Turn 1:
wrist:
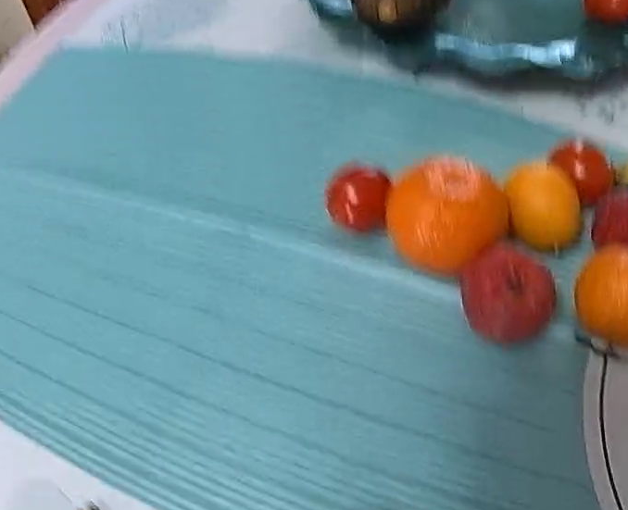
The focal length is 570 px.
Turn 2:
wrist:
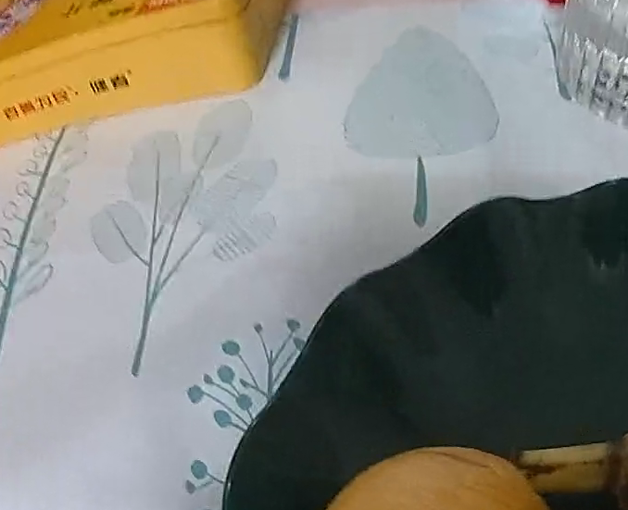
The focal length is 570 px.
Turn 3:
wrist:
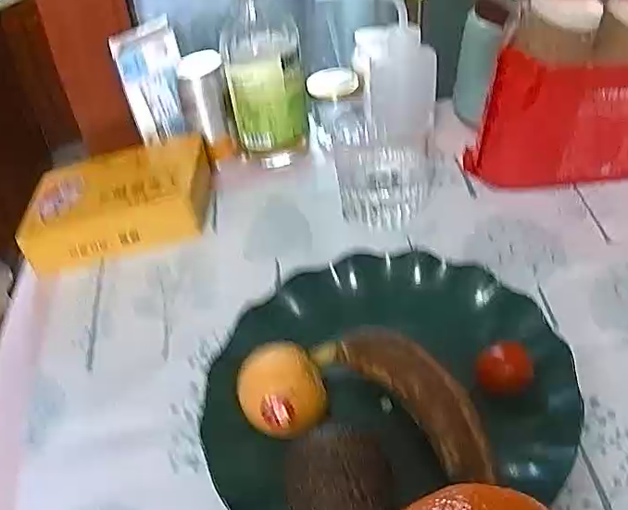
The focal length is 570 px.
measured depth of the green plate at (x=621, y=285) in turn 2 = 14.7 cm.
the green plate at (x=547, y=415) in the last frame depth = 32.3 cm.
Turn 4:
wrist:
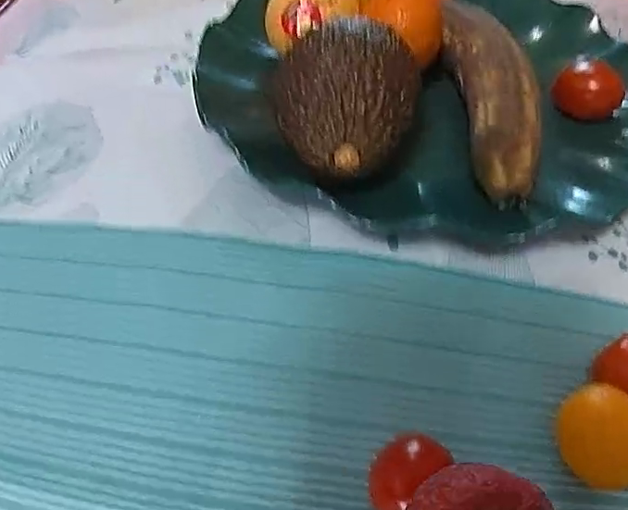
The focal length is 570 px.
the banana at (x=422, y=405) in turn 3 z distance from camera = 31.7 cm.
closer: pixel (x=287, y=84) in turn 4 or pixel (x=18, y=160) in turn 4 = Pixel (x=287, y=84) in turn 4.
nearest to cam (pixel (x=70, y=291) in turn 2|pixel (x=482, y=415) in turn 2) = Pixel (x=482, y=415) in turn 2.
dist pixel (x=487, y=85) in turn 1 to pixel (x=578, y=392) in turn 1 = 17.3 cm.
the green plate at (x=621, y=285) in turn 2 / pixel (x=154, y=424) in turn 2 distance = 14.5 cm.
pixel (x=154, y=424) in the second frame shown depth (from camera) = 16.5 cm.
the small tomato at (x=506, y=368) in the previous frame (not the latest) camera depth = 33.5 cm.
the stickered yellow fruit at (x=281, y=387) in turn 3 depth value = 32.7 cm.
